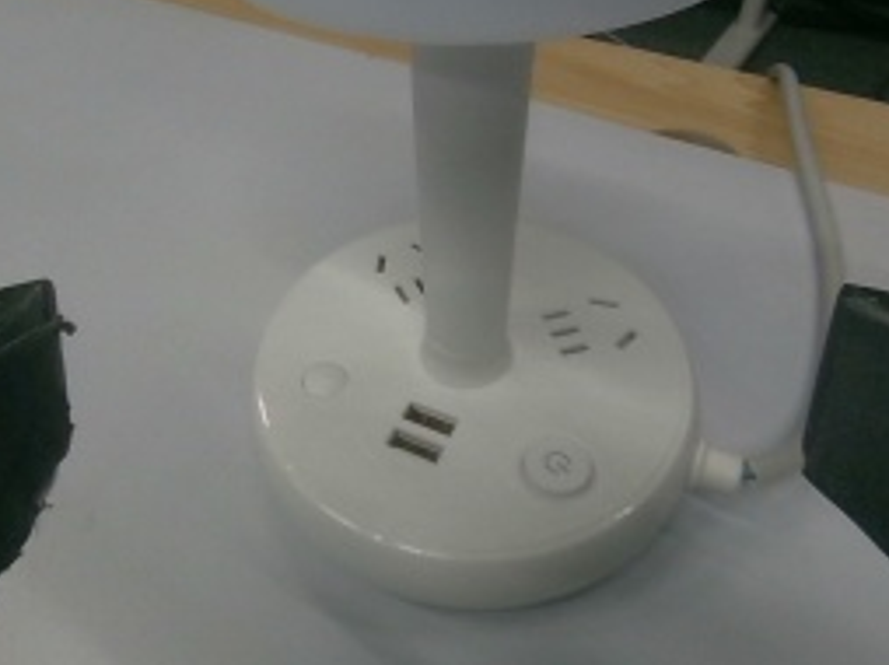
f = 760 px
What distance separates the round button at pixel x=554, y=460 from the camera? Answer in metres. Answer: Looks like 0.177 m.
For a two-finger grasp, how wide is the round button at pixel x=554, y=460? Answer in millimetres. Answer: Somewhere near 16 mm.
